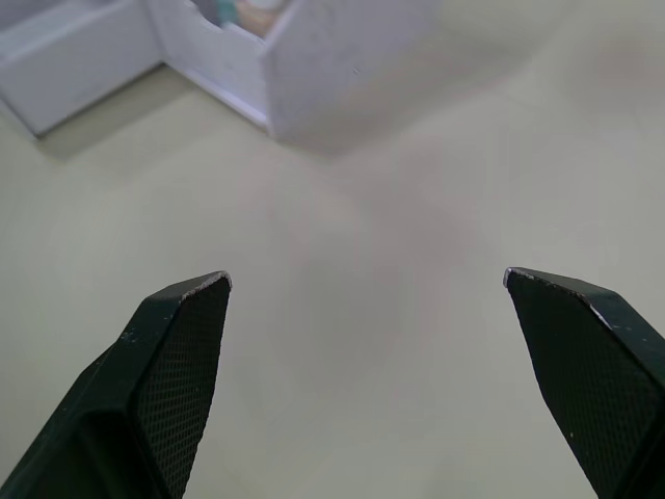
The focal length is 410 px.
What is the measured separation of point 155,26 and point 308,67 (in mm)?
129

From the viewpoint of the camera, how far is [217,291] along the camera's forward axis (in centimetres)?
9.3

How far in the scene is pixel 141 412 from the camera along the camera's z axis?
57mm

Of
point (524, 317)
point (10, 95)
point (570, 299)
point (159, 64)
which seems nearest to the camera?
point (570, 299)

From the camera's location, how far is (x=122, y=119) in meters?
0.294

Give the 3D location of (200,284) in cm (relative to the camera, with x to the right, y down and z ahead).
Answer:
(-2.8, 0.8, 8.4)

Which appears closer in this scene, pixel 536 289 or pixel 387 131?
pixel 536 289

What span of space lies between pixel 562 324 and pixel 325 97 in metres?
0.247

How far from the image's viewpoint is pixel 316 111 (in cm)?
29.0

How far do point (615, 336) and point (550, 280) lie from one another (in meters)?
0.021

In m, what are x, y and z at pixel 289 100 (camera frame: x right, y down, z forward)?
(-0.029, -0.094, 0.264)

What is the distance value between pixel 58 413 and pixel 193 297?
2.8 centimetres

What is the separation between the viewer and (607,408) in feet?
0.216

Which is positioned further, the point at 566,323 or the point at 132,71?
the point at 132,71

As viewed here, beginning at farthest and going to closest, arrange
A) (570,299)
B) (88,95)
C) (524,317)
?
(88,95), (524,317), (570,299)

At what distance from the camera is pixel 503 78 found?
30.3 cm

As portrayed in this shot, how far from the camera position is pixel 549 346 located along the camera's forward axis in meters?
0.083

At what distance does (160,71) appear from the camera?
326 millimetres

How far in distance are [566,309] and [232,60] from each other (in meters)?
0.252

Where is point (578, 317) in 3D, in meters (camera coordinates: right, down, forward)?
(0.044, 0.013, 0.073)

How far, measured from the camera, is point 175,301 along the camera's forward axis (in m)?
0.071

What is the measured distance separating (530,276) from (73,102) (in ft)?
1.044

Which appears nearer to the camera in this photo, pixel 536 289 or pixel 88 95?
pixel 536 289
